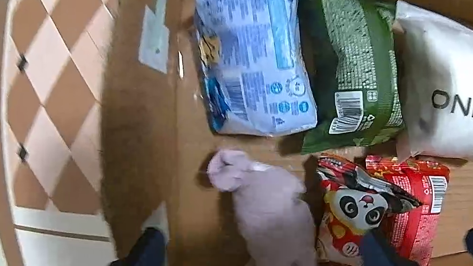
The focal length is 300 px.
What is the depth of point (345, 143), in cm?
19.2
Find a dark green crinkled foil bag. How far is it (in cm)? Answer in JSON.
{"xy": [351, 73], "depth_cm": 16.2}
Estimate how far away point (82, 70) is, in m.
0.20
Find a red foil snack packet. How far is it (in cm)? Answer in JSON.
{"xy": [411, 202], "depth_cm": 17.1}
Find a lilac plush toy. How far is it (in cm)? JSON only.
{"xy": [270, 222], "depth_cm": 17.6}
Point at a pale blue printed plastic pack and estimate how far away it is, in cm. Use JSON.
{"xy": [253, 59], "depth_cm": 16.0}
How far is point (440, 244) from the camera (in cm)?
23.7
